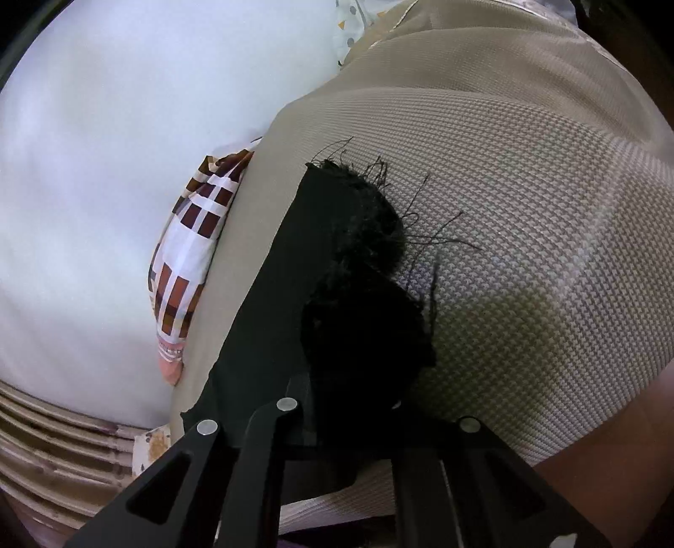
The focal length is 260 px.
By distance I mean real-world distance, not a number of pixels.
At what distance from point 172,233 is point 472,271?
62.2 centimetres

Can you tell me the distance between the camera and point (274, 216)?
0.890 ft

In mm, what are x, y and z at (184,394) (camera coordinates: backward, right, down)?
(-556, -404, 288)

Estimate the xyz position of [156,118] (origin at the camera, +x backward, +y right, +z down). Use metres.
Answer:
(-0.411, -0.436, -0.402)

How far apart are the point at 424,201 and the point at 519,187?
0.155 ft

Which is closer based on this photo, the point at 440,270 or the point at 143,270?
the point at 440,270

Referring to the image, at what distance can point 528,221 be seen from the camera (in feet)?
0.237

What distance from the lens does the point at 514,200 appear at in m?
0.077

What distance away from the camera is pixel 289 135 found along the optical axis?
1.036ft

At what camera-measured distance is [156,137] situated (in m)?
0.441

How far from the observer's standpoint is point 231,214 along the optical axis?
0.468 metres

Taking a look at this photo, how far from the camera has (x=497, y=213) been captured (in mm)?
83

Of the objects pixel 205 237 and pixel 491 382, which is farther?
pixel 205 237

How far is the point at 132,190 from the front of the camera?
19.17 inches

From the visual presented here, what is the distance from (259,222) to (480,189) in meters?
0.269

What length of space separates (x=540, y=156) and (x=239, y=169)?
53.0cm

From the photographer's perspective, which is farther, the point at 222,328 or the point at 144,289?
the point at 144,289
